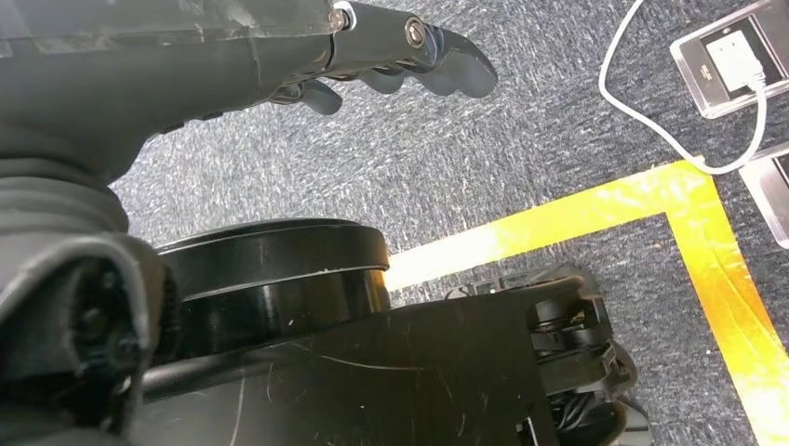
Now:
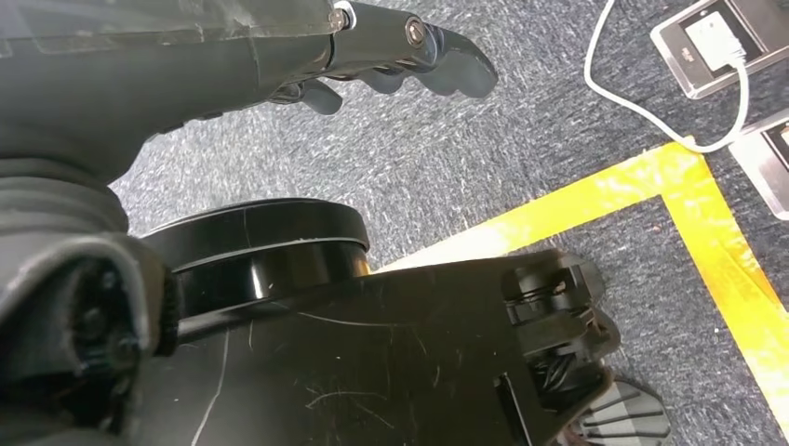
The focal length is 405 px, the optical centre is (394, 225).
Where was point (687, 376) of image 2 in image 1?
[674, 395]
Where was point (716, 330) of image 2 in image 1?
[708, 351]
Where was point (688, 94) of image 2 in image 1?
[703, 113]
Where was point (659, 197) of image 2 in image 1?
[663, 215]
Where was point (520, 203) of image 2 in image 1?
[522, 209]
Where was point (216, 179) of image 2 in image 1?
[208, 157]
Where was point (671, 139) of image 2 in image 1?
[681, 157]
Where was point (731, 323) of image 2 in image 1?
[723, 346]
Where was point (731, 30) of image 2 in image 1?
[753, 51]
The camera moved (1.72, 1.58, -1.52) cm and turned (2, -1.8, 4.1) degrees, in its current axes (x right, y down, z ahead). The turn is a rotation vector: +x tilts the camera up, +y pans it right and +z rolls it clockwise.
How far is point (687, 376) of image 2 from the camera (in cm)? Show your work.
In image 1: (674, 395)
Lens distortion: small
Corrected for the turn = (674, 395) rotated by (-2, 1.8, -4.1) degrees = (710, 394)
Parallax in x = 710 - 687 = 23 px
Pixels from centre = 710 - 394 = 316 px
Depth = (focal length * move right - pixels from centre * move ahead) / parallax = (405 * 1.72 - 316 * (-1.52)) / 23 = (696.6 - (-480.32)) / 23 = 1176.92 / 23 = 51.2 cm
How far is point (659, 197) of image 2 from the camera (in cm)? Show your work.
In image 1: (663, 215)
Lens distortion: small
Corrected for the turn = (663, 215) rotated by (-2, 1.8, -4.1) degrees = (680, 209)
Parallax in x = 680 - 659 = 21 px
Pixels from centre = 680 - 394 = 286 px
Depth = (focal length * move right - pixels from centre * move ahead) / parallax = (405 * 1.72 - 286 * (-1.52)) / 21 = (696.6 - (-434.72)) / 21 = 1131.32 / 21 = 53.9 cm
